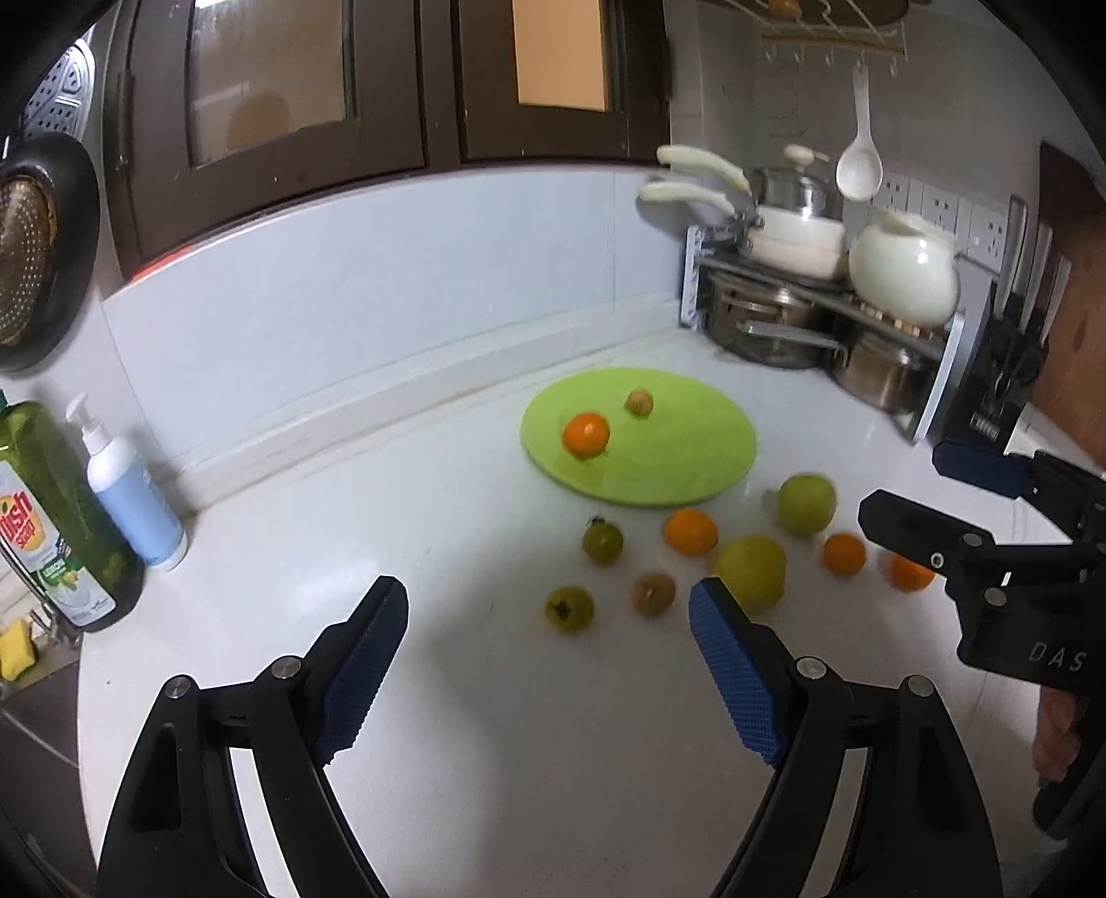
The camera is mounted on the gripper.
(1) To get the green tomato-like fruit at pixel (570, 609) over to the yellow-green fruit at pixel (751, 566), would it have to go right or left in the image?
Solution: right
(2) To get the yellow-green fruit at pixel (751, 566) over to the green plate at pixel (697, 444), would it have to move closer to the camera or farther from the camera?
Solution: farther
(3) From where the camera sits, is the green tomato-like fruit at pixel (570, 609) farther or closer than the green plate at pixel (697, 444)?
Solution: closer
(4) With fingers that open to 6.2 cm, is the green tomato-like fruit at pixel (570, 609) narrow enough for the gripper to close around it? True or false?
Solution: true
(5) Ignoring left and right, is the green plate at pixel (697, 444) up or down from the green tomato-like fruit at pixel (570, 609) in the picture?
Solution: up
